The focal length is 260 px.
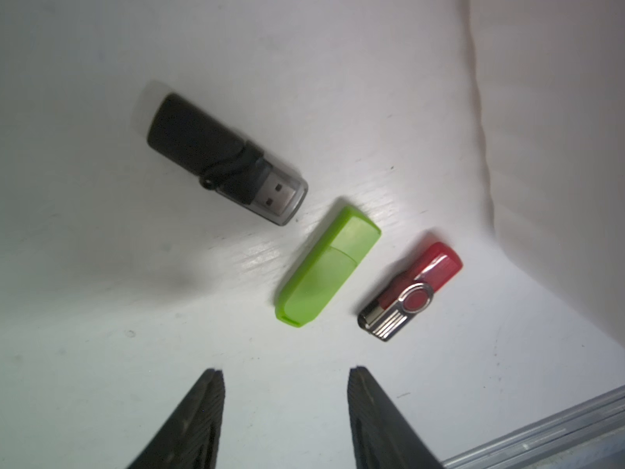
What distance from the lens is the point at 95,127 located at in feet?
0.251

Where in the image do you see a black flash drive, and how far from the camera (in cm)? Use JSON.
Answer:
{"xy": [218, 156], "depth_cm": 8.3}

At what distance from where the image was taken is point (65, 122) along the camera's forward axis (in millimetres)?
74

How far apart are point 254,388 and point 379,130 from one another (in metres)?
0.140

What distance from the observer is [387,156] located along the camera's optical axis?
0.104 metres

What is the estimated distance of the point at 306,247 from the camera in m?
0.115

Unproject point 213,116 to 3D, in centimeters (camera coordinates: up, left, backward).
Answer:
(3.7, 3.3, -8.4)

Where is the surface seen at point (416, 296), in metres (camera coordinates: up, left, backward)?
(-0.027, -0.049, -0.130)

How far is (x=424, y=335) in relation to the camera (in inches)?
6.32

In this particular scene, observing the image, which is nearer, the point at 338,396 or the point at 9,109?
the point at 9,109

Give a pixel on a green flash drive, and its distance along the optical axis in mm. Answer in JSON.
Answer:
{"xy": [328, 265], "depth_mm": 112}

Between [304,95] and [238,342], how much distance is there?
0.109 metres

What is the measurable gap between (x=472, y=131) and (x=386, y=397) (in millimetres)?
95

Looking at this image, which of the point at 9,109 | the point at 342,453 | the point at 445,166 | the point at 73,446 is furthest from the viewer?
the point at 342,453

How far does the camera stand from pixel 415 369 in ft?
0.573

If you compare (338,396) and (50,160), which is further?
(338,396)

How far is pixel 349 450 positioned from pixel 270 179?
0.208 meters

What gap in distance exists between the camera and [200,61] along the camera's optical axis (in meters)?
0.077

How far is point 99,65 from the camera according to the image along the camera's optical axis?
7.1 cm

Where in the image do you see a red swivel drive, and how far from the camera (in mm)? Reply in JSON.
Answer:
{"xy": [410, 292], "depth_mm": 128}
